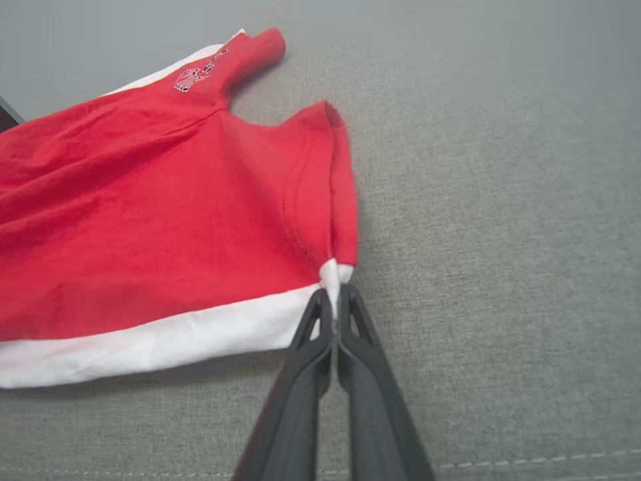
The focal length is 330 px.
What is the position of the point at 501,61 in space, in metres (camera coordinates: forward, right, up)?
(0.207, 0.111, 0.110)

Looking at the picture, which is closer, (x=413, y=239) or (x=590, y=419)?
(x=590, y=419)

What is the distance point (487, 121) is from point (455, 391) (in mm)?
137

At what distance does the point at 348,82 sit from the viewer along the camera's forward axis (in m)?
0.238

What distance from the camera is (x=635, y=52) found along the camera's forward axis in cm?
18.1

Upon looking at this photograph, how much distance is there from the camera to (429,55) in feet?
0.773

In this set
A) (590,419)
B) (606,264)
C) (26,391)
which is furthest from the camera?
(26,391)

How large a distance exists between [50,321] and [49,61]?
83.0cm

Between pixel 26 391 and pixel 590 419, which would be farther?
pixel 26 391

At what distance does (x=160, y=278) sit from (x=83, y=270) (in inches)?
2.15

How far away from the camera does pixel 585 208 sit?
128 millimetres

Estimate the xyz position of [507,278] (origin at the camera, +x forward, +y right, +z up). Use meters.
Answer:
(0.122, 0.071, -0.015)

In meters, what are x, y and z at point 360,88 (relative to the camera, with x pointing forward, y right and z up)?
(0.229, 0.027, 0.101)

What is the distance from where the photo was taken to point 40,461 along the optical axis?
143mm

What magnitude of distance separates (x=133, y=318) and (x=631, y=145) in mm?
240

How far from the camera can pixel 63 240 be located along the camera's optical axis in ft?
0.677

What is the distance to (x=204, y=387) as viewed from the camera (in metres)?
0.136

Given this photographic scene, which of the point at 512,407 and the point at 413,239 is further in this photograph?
the point at 413,239

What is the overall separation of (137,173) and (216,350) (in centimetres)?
15.3

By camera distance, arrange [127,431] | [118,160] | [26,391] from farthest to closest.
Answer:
[118,160] > [26,391] > [127,431]

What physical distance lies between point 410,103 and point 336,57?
105 mm

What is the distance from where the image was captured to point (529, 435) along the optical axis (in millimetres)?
94

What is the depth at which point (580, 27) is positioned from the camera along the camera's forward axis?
0.698 feet
